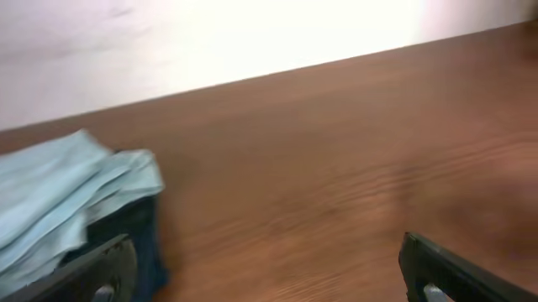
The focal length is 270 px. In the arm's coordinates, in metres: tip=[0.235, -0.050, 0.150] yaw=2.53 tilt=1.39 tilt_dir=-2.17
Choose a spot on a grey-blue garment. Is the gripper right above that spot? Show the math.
Grey-blue garment: pixel (70, 181)
Where the gripper would land: below the picture
Offset right in the picture ≈ -0.174 m
Offset up in the picture ≈ 0.112 m
Picture right, in the arm's axes = (cos(yaw), sin(yaw)) = (cos(2.53), sin(2.53)) = (-0.819, 0.574)
Picture up, in the arm's axes = (-sin(yaw), cos(yaw)) = (-0.574, -0.819)
Move = offset right × picture right + offset up × picture up = -0.174 × (-0.819, 0.574) + 0.112 × (-0.574, -0.819) = (0.078, -0.192) m
Target = tip + move = (0.235, -0.050) + (0.078, -0.192) = (0.313, -0.242) m
Distance to move = √(0.078² + (-0.192)²) = 0.207 m
Lined up (within 0.02 m)? 0.207 ≥ 0.02, so no
